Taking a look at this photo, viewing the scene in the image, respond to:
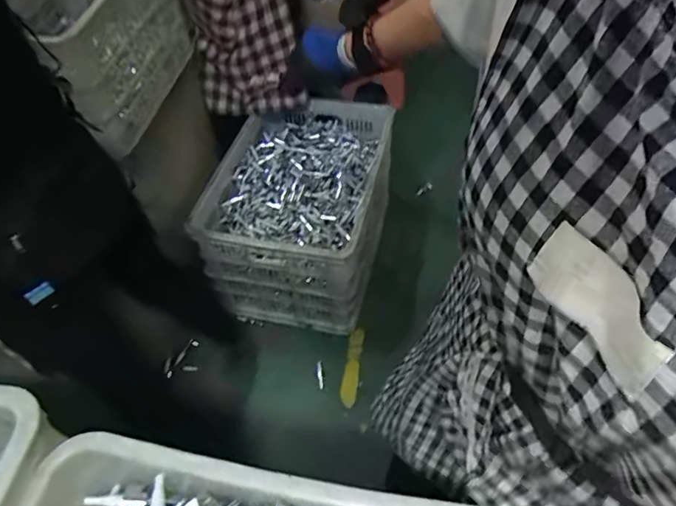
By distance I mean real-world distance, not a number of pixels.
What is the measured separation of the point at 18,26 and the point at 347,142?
3.464ft

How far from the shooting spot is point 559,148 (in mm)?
197

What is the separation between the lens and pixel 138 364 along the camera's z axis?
4.218 ft

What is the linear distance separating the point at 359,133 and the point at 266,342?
782mm

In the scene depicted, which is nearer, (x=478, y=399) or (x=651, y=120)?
(x=651, y=120)

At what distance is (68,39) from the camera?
3.027 ft

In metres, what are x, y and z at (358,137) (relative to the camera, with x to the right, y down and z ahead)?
(0.070, -0.401, 1.704)

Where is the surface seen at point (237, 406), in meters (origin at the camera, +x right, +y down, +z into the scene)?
(-0.301, 0.458, 1.458)

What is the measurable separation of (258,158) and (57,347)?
32.77 inches

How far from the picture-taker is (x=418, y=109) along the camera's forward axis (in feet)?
7.046

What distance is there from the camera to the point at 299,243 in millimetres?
1423

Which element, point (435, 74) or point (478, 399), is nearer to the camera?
point (478, 399)

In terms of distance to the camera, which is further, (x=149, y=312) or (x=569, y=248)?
(x=149, y=312)

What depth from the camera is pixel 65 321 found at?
40.51 inches

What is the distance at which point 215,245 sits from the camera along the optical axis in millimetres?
1367

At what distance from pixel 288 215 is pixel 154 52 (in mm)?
562

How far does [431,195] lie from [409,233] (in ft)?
0.812

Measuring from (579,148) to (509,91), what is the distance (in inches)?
1.90

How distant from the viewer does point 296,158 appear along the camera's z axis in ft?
5.138

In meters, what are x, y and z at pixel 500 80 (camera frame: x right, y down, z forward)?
(0.076, -0.081, 0.230)

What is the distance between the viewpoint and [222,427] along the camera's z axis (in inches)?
55.18

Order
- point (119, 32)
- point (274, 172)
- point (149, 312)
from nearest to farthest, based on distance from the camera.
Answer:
point (119, 32) < point (149, 312) < point (274, 172)

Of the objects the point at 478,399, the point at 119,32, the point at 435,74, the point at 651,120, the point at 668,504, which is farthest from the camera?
the point at 435,74
